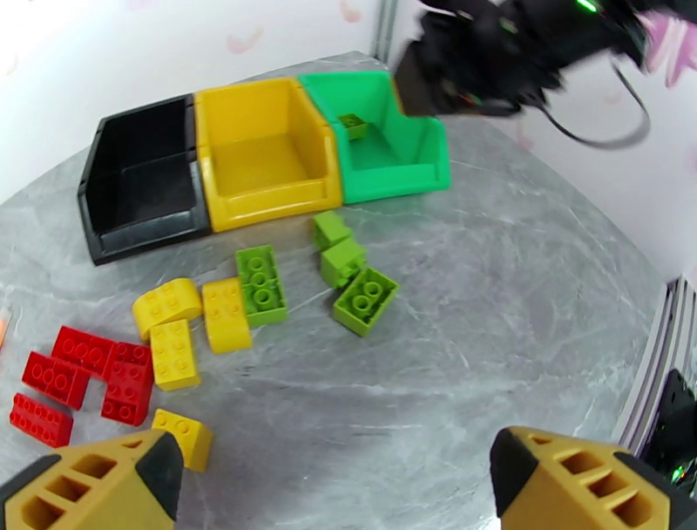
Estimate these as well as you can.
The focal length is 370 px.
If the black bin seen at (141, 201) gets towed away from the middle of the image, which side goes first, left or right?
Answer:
left
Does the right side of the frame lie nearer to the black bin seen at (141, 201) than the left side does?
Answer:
no
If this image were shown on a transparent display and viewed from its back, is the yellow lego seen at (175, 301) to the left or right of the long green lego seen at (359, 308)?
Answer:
right
